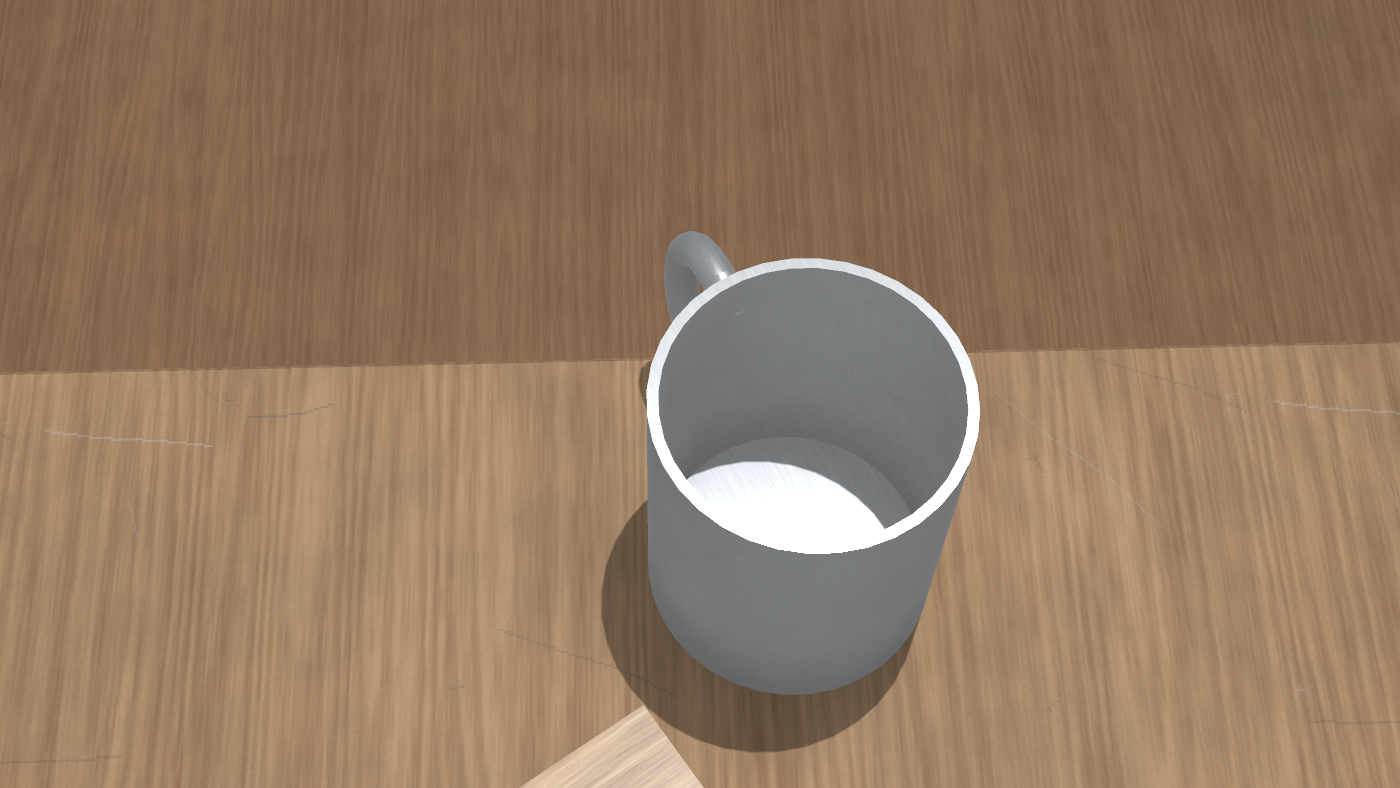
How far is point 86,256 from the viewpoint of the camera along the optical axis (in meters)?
1.564

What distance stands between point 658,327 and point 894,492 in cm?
95.6

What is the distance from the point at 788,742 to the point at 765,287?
5.27 inches

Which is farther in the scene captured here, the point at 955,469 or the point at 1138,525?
the point at 1138,525

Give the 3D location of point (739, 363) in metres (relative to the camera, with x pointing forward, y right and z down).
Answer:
(0.555, 0.011, -0.009)

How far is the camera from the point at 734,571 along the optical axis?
19.71 inches

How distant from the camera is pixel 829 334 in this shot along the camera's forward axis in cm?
54.6

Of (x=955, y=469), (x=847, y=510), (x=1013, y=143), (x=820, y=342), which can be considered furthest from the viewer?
(x=1013, y=143)

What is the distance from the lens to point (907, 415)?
0.558 metres

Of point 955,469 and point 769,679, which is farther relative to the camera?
point 769,679

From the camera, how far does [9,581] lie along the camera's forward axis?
58.1cm

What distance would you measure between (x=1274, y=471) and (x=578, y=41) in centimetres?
115.0

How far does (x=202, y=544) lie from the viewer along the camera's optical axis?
0.587m

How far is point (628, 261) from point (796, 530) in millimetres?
997

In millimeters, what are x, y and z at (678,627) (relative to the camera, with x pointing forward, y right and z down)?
(566, -6, 67)

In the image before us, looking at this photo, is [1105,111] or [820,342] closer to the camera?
[820,342]

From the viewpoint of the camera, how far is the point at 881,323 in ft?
1.741

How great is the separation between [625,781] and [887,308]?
0.464 feet

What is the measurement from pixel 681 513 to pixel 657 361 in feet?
0.129

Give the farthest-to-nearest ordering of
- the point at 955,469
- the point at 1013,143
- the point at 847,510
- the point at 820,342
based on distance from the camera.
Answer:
1. the point at 1013,143
2. the point at 847,510
3. the point at 820,342
4. the point at 955,469

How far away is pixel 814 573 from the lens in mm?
490

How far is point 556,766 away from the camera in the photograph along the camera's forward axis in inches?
20.10

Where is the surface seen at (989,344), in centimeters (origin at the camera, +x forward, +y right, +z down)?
(154.2, 22.6, -3.9)
